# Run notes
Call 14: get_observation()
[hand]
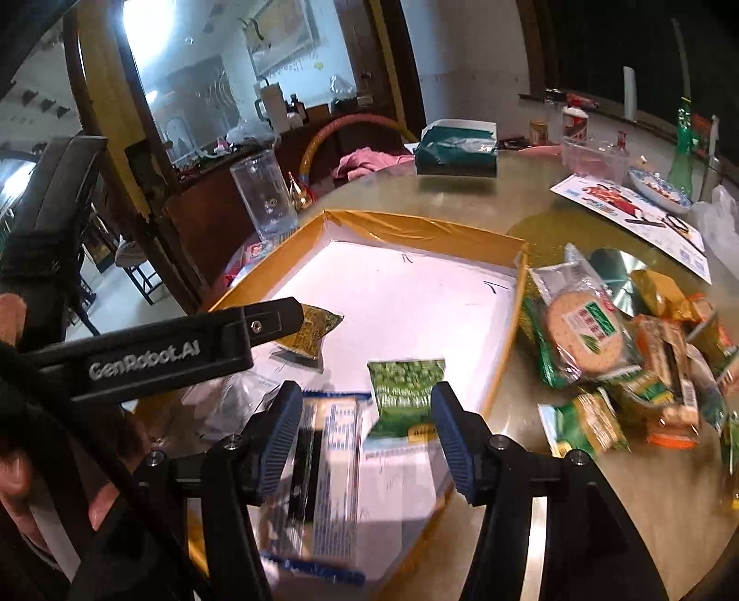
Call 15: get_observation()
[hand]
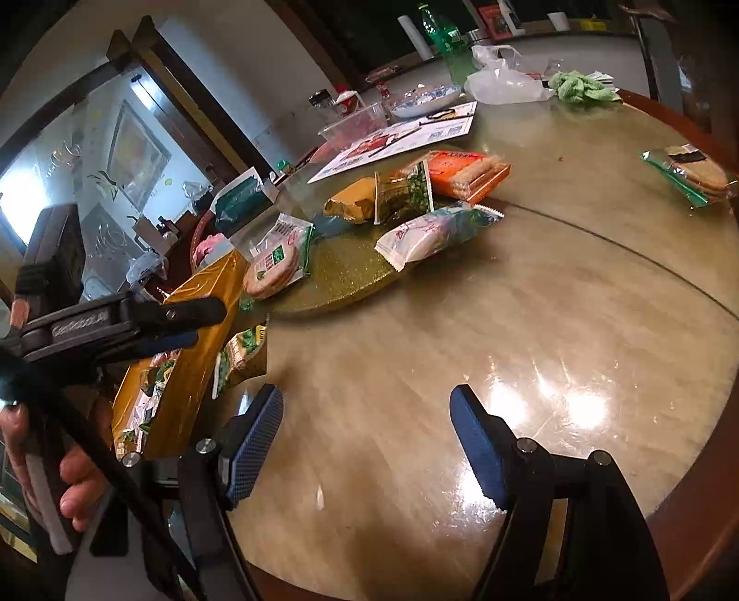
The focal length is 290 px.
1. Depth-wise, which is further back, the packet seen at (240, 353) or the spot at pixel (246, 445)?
The packet seen at (240, 353)
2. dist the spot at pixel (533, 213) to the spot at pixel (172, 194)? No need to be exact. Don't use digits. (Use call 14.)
One thousand two hundred sixteen millimetres
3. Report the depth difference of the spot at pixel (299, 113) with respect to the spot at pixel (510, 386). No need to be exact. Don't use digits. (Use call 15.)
One thousand three hundred forty-four millimetres
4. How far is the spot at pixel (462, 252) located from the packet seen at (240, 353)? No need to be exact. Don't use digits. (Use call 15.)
One hundred ninety millimetres
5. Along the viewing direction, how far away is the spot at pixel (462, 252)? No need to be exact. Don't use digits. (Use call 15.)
Two hundred twenty millimetres
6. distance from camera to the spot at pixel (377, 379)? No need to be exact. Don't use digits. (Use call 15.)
One hundred eighty-eight millimetres
